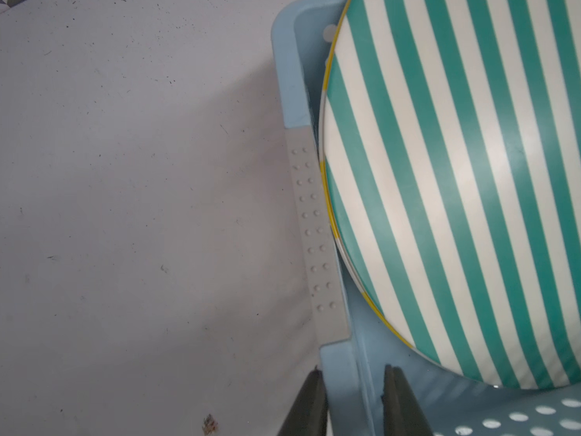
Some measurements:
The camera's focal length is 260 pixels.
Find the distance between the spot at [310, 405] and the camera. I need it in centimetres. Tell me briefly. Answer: The camera sees the spot at [310, 405] at a depth of 7.3 centimetres.
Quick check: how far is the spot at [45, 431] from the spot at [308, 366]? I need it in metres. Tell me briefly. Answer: Going straight from the spot at [45, 431] to the spot at [308, 366] covers 0.158 metres.
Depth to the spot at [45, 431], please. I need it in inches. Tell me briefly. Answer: The distance between the lens and the spot at [45, 431] is 6.9 inches.
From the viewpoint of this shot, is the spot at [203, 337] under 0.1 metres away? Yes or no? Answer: no
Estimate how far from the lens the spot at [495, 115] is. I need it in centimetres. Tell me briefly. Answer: The camera sees the spot at [495, 115] at a depth of 11.3 centimetres.
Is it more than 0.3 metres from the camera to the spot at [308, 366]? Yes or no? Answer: no
